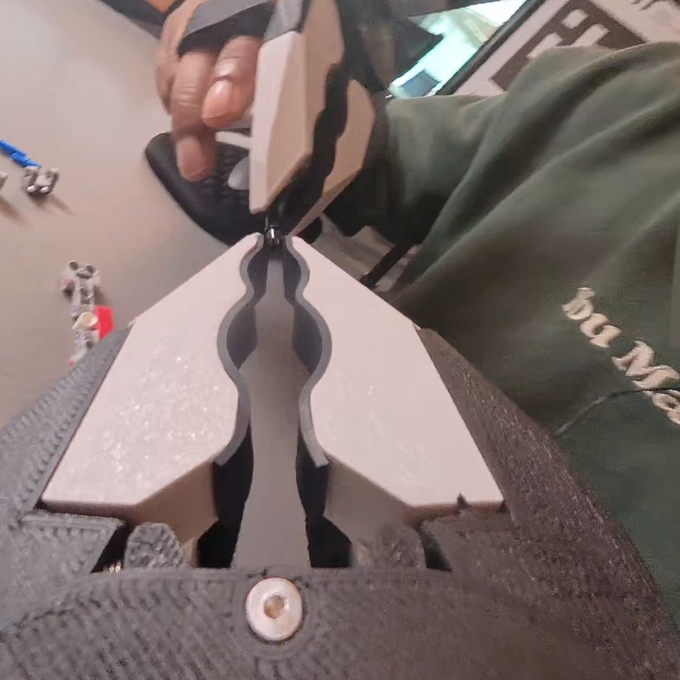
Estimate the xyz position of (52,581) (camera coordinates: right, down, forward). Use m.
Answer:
(-0.034, 0.028, 0.055)

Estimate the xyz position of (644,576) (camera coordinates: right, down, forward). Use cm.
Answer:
(3.5, 2.7, 6.6)

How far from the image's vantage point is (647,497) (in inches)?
9.06

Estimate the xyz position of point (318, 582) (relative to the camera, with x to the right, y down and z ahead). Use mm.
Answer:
(-3, 26, 56)

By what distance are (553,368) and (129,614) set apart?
25.4 centimetres

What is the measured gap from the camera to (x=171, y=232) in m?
0.31

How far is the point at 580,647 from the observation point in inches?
2.21

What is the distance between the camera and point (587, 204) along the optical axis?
0.30 metres

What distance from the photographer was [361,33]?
19.3 cm

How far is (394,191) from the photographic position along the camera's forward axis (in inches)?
16.88

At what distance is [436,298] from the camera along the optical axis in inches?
12.82

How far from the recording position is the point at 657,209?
11.02 inches

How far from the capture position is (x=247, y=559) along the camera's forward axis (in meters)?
0.20
